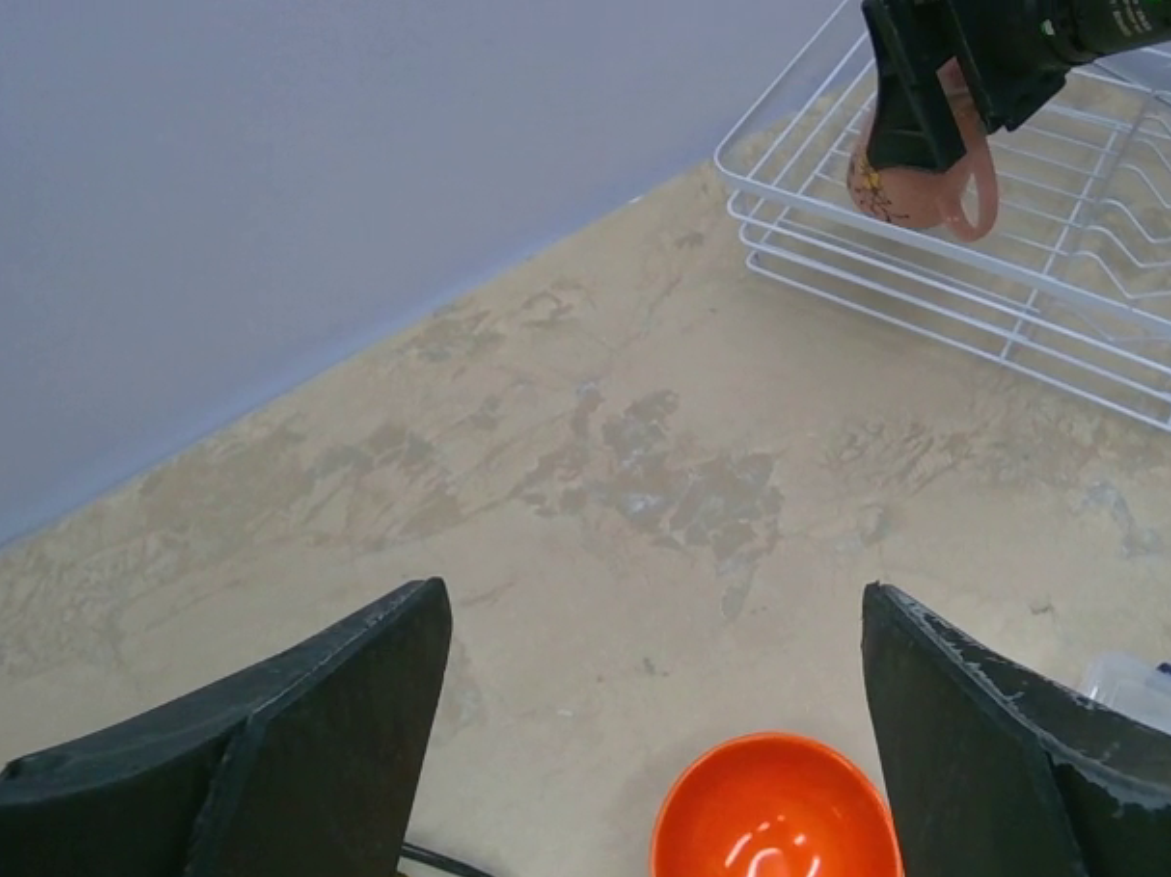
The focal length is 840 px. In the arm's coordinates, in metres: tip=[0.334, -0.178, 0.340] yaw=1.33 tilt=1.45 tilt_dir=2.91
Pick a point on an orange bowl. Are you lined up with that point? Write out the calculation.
Orange bowl: pixel (770, 849)
Spot straight below the gripper: (730, 871)
Offset right in the picture: about 0.019 m
Offset up in the picture: about 0.010 m
Picture right, in the arm's axes = (cos(yaw), sin(yaw)) = (cos(1.33), sin(1.33)) = (0.238, 0.971)
Picture up, in the arm's axes = (-sin(yaw), cos(yaw)) = (-0.971, 0.238)
Move = offset right * picture right + offset up * picture up = 0.019 * (0.238, 0.971) + 0.010 * (-0.971, 0.238) = (-0.005, 0.021) m
Goal = tip + move = (0.334, -0.178) + (-0.005, 0.021) = (0.329, -0.157) m
Length of the move = sqrt((-0.005)^2 + 0.021^2) = 0.022 m
Lined up (within 0.02 m)? 0.022 >= 0.02, so no
